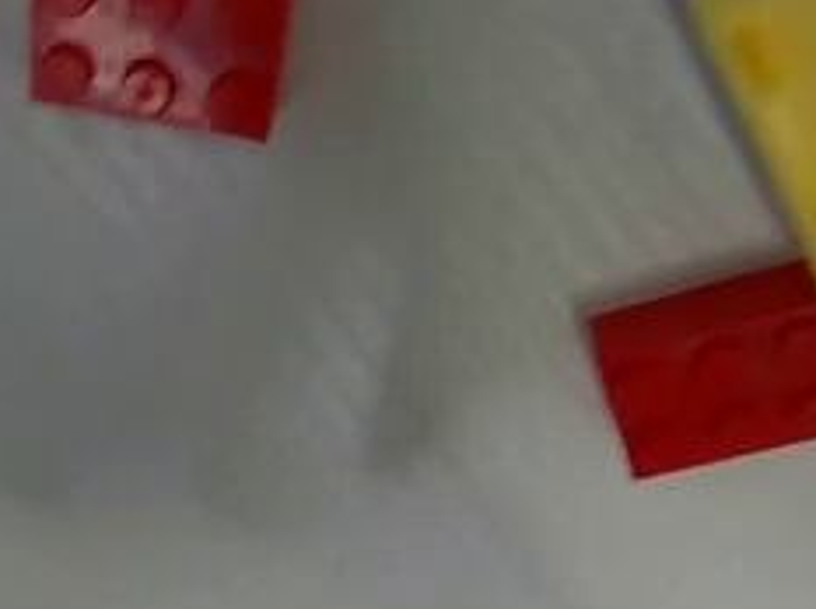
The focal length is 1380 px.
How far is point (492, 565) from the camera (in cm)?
16.7
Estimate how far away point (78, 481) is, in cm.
16.9
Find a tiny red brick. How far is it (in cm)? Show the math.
Location: (726, 369)
Edges: (703, 289), (748, 454)
Span in pixels = √((748 - 703)² + (454 - 289)²) = 171 px
True span ≈ 1.8 cm
Depth = focal length × true span / span in pixels = 1380 × 1.8 / 171 = 14.5 cm
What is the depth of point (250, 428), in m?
0.161
